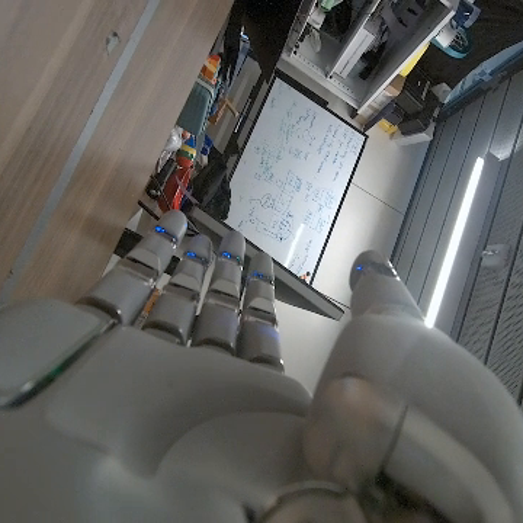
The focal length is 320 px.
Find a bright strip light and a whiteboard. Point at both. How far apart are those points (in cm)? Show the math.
Bright strip light: at (478, 164), depth ≈ 185.2 cm
Whiteboard: at (301, 154), depth ≈ 196.1 cm
Difference in the image plane ≈ 101.5 cm
Depth difference = 196.1 − 185.2 = 10.9 cm
Distance = √(difference in the image plane² + depth difference²) = √(101.5² + 10.9²) = 102.1 cm
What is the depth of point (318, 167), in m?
1.994
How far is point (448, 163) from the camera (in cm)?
232.1
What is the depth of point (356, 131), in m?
2.011
